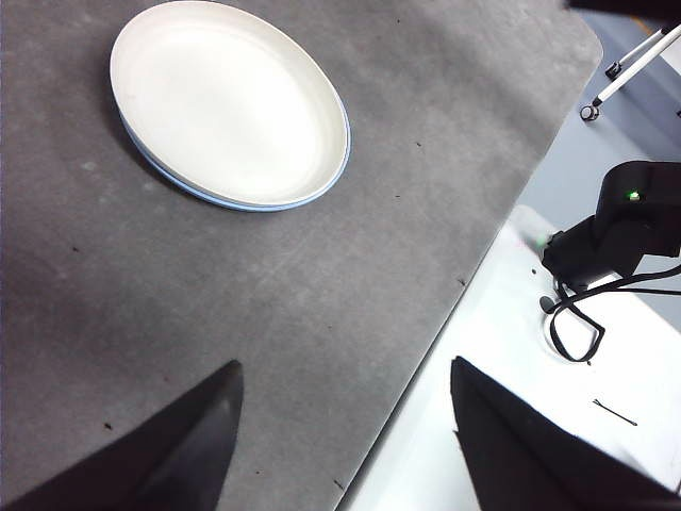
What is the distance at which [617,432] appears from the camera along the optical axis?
47.2 cm

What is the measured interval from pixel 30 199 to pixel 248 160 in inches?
6.43

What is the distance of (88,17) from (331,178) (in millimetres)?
249

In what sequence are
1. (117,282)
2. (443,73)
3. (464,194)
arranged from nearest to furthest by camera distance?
(117,282) → (464,194) → (443,73)

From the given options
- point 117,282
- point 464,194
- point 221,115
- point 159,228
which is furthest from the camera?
point 464,194

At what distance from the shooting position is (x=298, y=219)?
16.64 inches

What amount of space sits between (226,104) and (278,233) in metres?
0.129

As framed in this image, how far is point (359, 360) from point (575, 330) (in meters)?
0.255

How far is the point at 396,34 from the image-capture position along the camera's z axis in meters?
0.590

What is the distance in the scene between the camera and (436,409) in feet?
1.315

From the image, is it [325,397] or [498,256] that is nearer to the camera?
[325,397]

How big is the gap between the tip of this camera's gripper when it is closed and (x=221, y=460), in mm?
37

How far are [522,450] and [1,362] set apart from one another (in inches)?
12.51

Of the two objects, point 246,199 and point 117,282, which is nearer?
point 117,282

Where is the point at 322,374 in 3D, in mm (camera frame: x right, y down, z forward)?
(-20, 91, 373)

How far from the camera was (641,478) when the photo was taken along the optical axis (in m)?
0.072

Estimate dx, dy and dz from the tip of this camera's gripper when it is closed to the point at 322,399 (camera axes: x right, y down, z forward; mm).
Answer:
(-20, 79, 241)

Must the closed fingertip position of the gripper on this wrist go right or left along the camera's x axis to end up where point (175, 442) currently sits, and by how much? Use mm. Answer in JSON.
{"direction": "left", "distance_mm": 31}

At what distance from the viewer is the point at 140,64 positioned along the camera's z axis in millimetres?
404

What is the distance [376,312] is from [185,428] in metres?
0.333

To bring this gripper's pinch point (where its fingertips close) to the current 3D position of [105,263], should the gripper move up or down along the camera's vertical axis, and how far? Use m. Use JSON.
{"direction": "up", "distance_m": 0.025}

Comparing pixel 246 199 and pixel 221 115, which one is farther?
pixel 221 115

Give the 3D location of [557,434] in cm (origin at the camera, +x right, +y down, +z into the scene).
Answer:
(3.6, 3.1, 8.4)

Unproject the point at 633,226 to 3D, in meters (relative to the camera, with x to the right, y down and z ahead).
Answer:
(0.245, -0.026, 0.418)

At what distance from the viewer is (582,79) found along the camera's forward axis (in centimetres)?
73.5

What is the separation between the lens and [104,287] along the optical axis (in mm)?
331

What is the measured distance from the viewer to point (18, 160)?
0.343 meters
